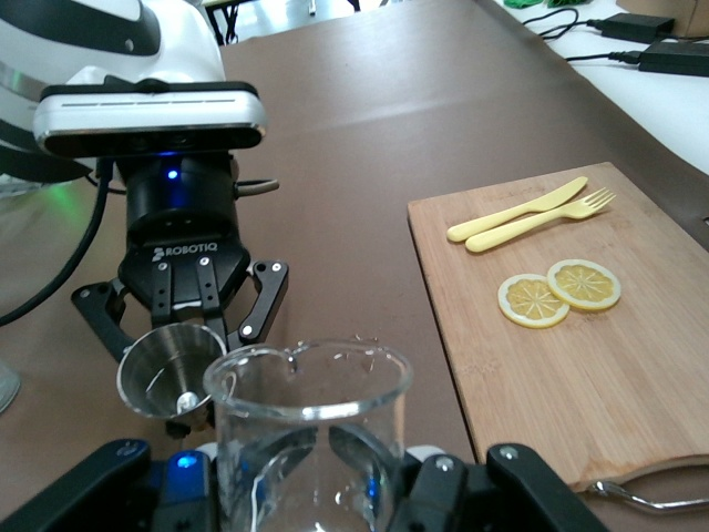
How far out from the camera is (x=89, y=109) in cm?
20.7

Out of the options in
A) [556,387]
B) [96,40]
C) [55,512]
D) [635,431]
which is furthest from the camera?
[556,387]

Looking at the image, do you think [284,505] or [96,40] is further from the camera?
[96,40]

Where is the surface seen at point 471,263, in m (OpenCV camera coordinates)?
(0.110, -0.005, 0.413)

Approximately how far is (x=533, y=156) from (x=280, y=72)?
706 mm

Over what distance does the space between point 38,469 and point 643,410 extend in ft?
1.562

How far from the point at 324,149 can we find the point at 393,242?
276 millimetres

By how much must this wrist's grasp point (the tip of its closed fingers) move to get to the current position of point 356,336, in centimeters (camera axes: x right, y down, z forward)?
(1.0, 0.4, 23.5)

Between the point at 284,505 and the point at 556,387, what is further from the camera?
the point at 556,387

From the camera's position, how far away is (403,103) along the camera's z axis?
0.759m

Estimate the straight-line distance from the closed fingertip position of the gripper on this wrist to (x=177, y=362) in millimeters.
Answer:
104

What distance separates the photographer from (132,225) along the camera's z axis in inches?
9.69

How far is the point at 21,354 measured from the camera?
47.4cm

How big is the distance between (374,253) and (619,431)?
282 millimetres

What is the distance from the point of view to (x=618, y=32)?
0.779 meters

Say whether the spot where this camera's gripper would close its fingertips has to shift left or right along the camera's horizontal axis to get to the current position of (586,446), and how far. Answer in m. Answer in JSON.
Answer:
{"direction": "right", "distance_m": 0.159}

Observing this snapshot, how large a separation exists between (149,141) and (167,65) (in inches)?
2.58

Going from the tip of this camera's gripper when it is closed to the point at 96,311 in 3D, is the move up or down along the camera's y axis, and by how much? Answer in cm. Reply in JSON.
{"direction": "up", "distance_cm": 3.4}

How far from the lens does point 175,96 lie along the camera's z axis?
0.727 feet

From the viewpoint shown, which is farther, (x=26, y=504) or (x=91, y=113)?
(x=91, y=113)

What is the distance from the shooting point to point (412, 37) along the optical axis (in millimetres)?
1029

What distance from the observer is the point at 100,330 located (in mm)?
239

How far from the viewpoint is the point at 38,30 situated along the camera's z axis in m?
0.218

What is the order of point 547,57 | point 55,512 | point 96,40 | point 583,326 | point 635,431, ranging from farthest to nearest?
point 547,57, point 583,326, point 635,431, point 96,40, point 55,512

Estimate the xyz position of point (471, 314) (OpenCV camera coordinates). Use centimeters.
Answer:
(9.8, 4.0, 36.9)

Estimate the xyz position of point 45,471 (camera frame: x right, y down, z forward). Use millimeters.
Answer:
(-264, 172, 360)

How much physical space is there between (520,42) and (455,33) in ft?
0.589
